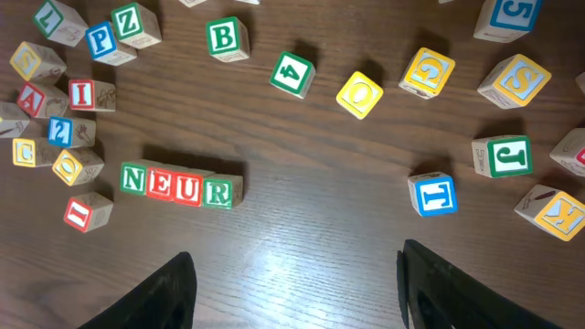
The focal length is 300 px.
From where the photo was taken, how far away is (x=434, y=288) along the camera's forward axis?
0.238ft

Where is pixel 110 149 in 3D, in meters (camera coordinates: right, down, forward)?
(-0.204, -0.016, 0.335)

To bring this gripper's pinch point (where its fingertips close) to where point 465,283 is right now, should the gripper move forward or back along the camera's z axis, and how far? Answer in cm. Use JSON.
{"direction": "back", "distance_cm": 2.9}

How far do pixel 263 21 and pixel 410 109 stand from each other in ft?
0.535

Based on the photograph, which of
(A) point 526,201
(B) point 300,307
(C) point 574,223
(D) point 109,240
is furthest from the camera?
(D) point 109,240

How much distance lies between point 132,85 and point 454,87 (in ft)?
1.060

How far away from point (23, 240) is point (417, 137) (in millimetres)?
483

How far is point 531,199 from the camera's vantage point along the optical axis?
9.74 inches

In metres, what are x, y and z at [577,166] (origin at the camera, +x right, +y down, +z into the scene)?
(0.227, 0.003, 0.232)

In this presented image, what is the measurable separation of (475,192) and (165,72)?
326 millimetres

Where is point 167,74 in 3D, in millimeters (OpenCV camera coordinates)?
(-129, -94, 312)

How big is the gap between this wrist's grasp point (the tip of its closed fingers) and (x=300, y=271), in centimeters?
22.6

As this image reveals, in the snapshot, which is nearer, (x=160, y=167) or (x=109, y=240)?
(x=160, y=167)

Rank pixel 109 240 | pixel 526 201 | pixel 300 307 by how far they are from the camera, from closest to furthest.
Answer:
pixel 526 201, pixel 300 307, pixel 109 240

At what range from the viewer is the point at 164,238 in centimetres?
33.4

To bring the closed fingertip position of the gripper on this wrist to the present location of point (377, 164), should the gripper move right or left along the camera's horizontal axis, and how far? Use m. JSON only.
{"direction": "right", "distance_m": 0.083}

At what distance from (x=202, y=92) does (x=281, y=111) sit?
0.087 meters

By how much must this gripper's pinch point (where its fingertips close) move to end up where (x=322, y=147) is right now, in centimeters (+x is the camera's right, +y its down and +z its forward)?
(3.2, -5.0, 19.4)

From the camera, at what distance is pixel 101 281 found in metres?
0.357

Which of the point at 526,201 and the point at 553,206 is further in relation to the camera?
the point at 526,201

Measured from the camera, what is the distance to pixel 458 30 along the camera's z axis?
0.255m

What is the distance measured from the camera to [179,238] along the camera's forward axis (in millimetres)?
330

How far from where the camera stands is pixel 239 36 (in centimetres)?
26.5

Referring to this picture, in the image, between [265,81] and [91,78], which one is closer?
[265,81]

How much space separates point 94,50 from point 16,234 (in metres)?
0.268

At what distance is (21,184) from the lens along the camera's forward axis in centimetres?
36.5

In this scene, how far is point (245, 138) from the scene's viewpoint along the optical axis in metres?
0.303
